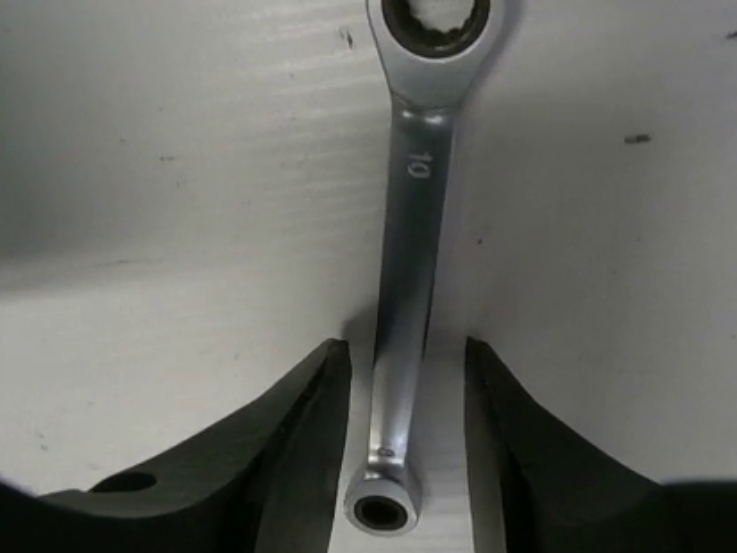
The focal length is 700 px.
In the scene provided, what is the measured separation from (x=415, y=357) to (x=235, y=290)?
4.0 centimetres

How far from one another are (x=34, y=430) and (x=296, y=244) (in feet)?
0.32

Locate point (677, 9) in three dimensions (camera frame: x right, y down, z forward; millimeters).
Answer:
(48, -41, 104)

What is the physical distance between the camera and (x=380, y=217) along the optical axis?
5.27 inches

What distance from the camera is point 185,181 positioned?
13.7cm

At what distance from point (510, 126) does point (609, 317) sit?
0.04 meters

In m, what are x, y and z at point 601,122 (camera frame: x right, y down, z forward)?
(0.040, -0.026, 0.116)

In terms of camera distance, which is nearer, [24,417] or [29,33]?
[29,33]

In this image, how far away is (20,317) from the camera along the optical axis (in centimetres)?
16.5

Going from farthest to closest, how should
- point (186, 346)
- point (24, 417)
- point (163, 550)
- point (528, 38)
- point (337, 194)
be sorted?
point (24, 417) → point (186, 346) → point (337, 194) → point (528, 38) → point (163, 550)

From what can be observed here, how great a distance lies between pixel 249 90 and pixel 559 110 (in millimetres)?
54

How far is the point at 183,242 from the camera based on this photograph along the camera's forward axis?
14.6 cm

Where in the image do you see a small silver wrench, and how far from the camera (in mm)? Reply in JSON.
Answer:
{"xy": [410, 199], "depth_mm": 127}

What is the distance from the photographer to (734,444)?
0.15 metres

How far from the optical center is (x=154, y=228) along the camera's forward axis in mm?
145

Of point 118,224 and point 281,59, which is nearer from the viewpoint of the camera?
point 281,59

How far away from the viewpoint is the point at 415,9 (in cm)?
11.2

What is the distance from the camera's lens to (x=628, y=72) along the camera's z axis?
110 mm
